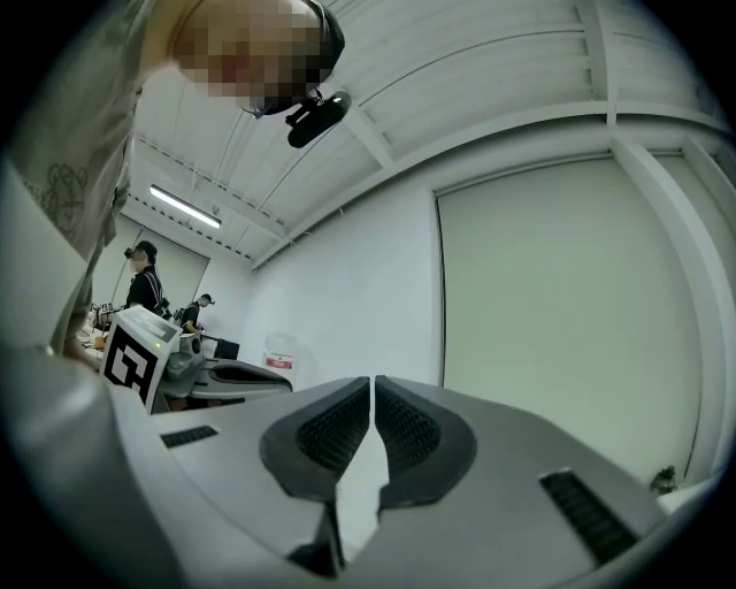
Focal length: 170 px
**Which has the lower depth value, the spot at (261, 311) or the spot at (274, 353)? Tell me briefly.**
The spot at (274, 353), by the look of it.

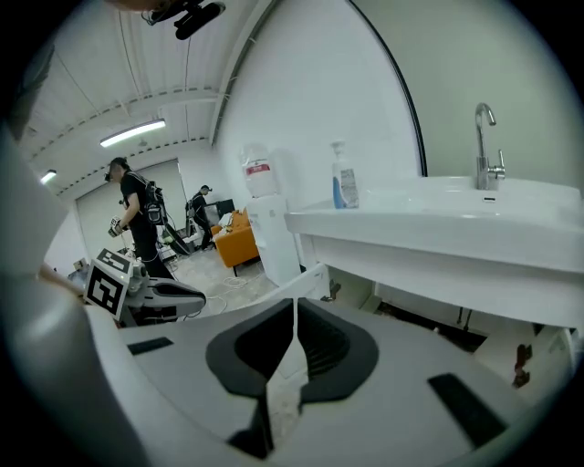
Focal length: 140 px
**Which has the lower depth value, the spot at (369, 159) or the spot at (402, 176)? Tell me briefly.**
The spot at (402, 176), by the look of it.

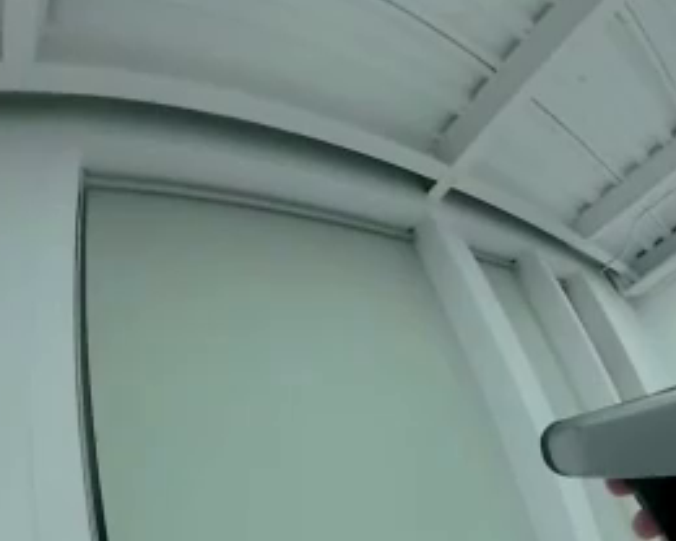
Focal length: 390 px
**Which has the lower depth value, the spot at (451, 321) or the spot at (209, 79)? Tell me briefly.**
The spot at (209, 79), by the look of it.

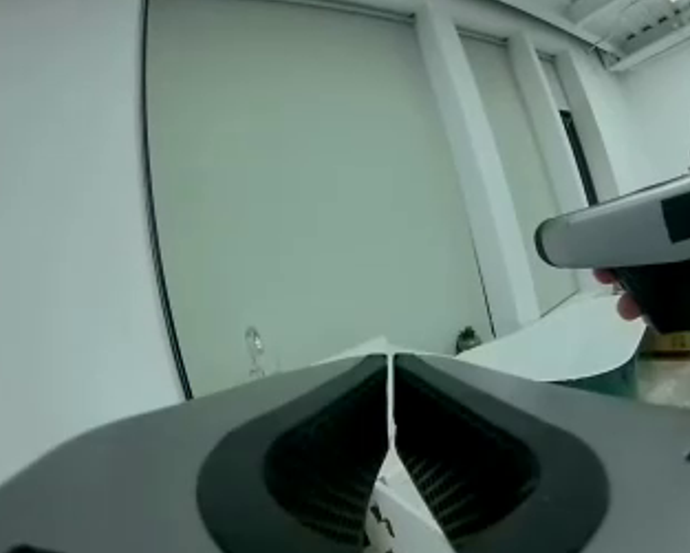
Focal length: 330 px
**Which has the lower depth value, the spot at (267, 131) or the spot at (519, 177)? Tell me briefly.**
The spot at (267, 131), by the look of it.

